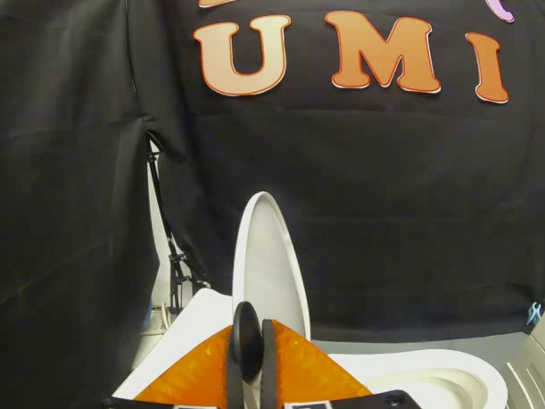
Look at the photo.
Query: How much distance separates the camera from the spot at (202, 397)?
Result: 7.6 centimeters
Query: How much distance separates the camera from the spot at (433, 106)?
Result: 88.4 centimeters
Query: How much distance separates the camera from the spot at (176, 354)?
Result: 35.9 centimeters
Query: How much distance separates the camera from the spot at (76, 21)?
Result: 58.7 centimeters
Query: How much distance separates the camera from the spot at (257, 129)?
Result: 104.1 centimeters
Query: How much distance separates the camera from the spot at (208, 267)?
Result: 138.4 centimeters
